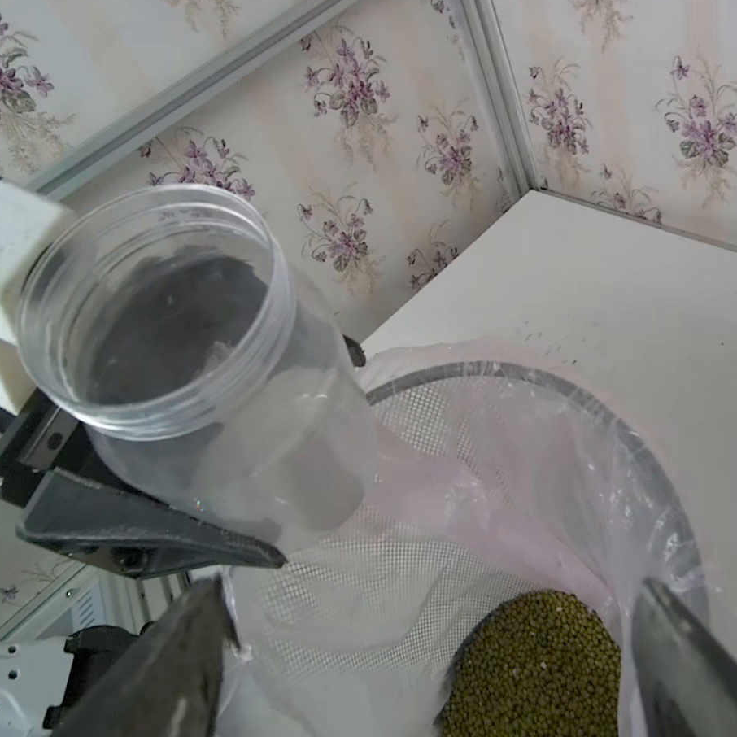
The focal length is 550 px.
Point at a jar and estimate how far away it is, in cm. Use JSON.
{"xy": [209, 445], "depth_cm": 14.5}
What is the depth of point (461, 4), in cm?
77.3
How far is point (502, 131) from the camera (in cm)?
89.2
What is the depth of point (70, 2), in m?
0.542
